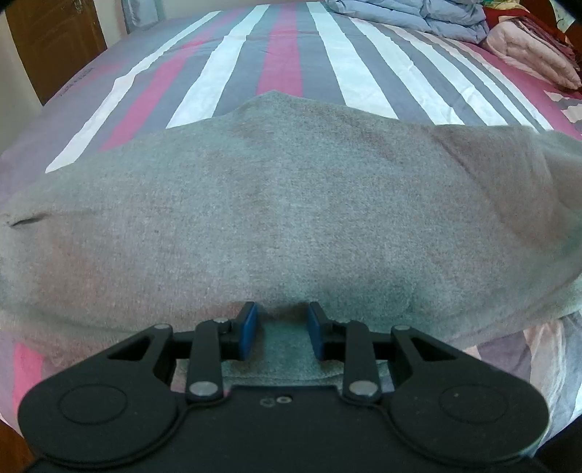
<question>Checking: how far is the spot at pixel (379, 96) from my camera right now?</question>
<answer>29.5 centimetres</answer>
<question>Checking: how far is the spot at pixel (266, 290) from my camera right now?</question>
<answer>16.0 centimetres</answer>
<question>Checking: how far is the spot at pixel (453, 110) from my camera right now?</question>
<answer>28.9 centimetres</answer>
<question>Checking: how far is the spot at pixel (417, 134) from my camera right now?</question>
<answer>23.8 centimetres</answer>
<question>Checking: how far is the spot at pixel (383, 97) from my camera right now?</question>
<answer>29.4 centimetres</answer>
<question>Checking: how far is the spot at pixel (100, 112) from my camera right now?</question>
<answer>33.8 centimetres</answer>
